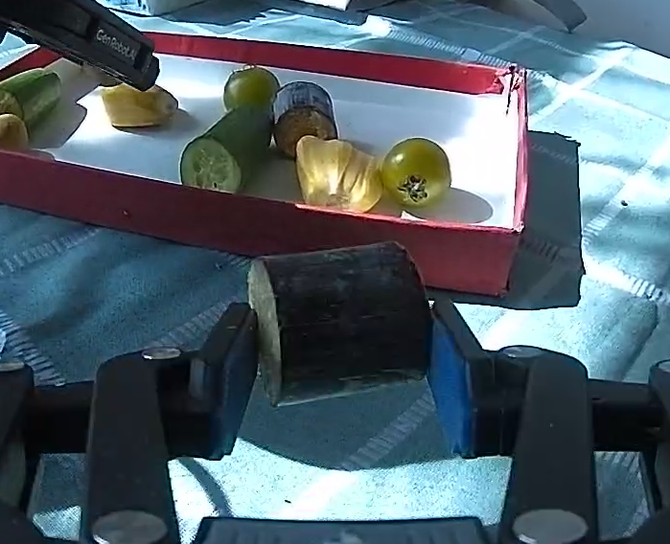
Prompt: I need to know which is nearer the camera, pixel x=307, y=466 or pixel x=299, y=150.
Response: pixel x=307, y=466

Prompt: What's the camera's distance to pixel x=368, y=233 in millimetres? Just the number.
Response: 296

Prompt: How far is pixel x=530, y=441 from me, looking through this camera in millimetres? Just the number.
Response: 77

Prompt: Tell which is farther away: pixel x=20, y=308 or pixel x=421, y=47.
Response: pixel x=421, y=47

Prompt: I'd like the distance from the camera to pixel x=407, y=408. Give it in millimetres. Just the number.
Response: 254

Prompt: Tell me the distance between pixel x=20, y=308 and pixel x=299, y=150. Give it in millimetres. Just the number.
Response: 157

